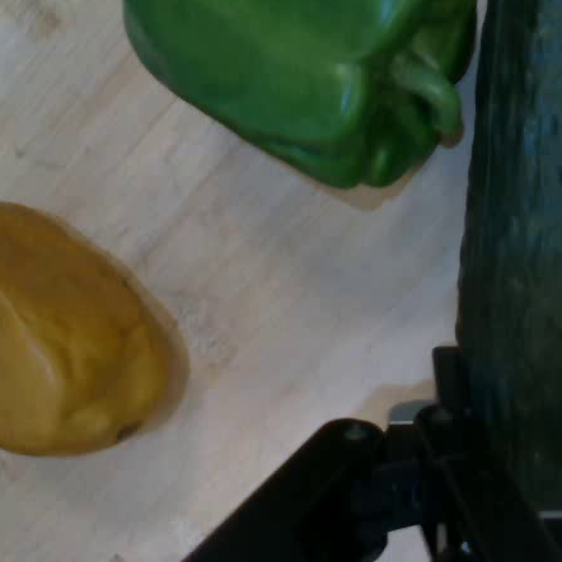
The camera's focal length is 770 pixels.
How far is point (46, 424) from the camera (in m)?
0.213
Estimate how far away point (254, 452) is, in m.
0.256
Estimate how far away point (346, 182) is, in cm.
19.9
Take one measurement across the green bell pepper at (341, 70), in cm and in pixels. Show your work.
True size ~ 8.4 cm
Edges: (149, 70), (466, 70)
Size in the image = 466 - 149 = 317 px
